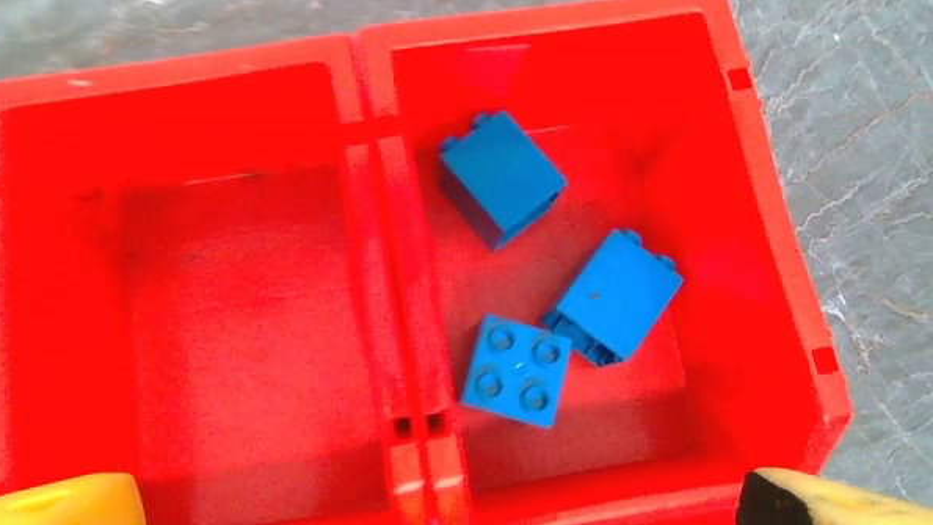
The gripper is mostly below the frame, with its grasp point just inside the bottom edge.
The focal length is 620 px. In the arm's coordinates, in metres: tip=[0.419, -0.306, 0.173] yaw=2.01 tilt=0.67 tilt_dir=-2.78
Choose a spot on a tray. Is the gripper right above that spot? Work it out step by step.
Tray: at (229, 306)
Spot straight below the gripper: (418, 462)
Error right in the picture ~ -0.075 m
Error up in the picture ~ 0.056 m
Picture right, in the arm's axes = (cos(yaw), sin(yaw)) = (cos(2.01), sin(2.01)) = (-0.425, 0.905)
Picture up, in the arm's axes = (-sin(yaw), cos(yaw)) = (-0.905, -0.425)
Move = error right * picture right + error up * picture up = -0.075 * (-0.425, 0.905) + 0.056 * (-0.905, -0.425) = (-0.019, -0.092) m
Goal = tip + move = (0.419, -0.306) + (-0.019, -0.092) = (0.400, -0.398) m
Length of the move = sqrt((-0.019)**2 + (-0.092)**2) = 0.094 m
Lined up (within 0.02 m)? 0.094 >= 0.02, so no
